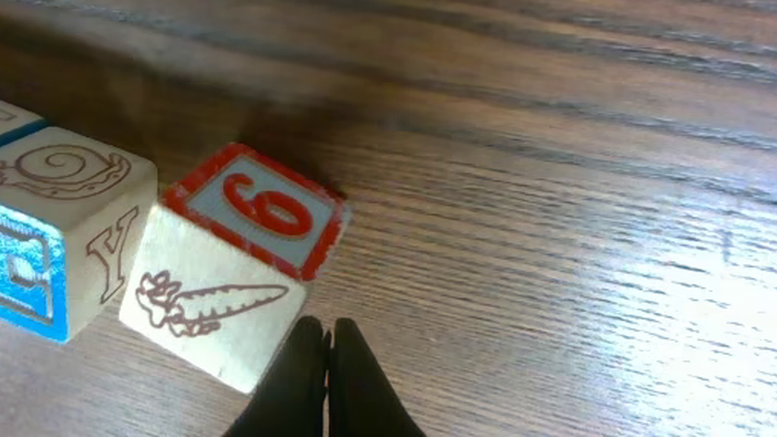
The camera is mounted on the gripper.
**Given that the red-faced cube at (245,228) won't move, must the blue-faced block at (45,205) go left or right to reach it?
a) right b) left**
a

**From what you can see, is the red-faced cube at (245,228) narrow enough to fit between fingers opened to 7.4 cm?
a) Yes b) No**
a

